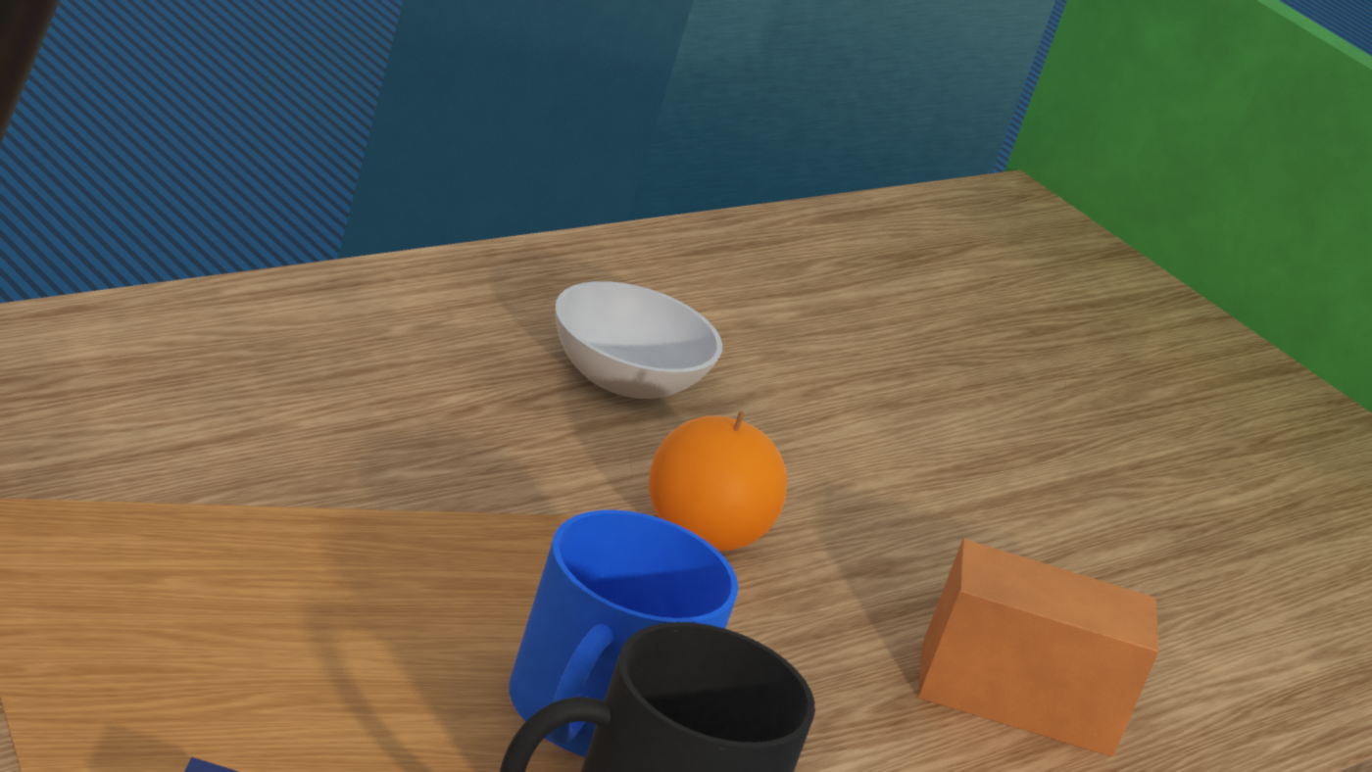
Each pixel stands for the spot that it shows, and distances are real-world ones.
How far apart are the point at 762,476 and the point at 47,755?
40.1cm

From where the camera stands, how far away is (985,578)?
1404 mm

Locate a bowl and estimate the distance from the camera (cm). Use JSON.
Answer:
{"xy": [635, 339], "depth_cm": 163.4}

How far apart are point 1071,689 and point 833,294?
1.405 ft

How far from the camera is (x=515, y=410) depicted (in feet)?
5.080

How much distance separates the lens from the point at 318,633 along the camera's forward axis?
4.349ft

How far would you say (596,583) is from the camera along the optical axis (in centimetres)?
135.1

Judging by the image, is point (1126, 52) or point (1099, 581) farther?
point (1126, 52)

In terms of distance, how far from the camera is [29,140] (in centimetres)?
371.9

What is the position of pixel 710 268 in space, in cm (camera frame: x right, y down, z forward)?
(1.4, -6.9, 175.7)

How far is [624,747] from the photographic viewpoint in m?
1.169

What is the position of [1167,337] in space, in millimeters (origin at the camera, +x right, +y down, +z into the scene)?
(300, -30, 1854)

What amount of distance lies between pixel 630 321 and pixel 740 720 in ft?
1.451

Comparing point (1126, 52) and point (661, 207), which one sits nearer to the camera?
point (1126, 52)

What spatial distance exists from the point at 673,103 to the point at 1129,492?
3.365ft

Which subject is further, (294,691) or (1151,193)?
(1151,193)

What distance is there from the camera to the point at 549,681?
1296mm

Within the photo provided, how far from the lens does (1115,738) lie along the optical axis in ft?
4.644
